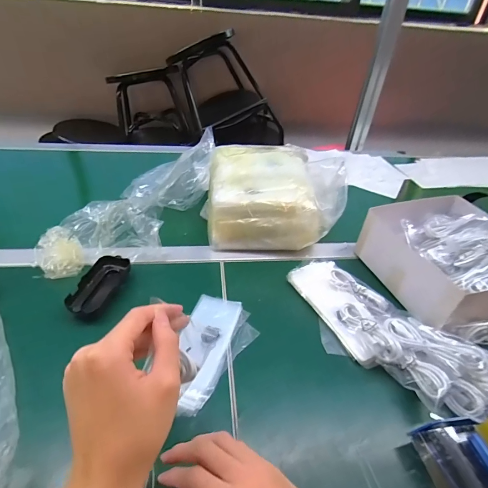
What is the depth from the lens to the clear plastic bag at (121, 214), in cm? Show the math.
Opposite edges: (35, 264), (212, 153)
True size parallel to the image plane ≈ 38.4 cm
Size in pixels = √((212 − 35)² + (264 − 153)²) = 209 px
Focal length ≈ 320 px
Depth = focal length × true size / size in pixels = 320 × 38.4 / 209 = 58.8 cm
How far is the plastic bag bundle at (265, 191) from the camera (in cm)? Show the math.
Opposite edges: (207, 197), (347, 197)
True size parallel to the image plane ≈ 26.9 cm
Size in pixels = 347 − 207 = 140 px
Depth = focal length × true size / size in pixels = 320 × 26.9 / 140 = 61.5 cm
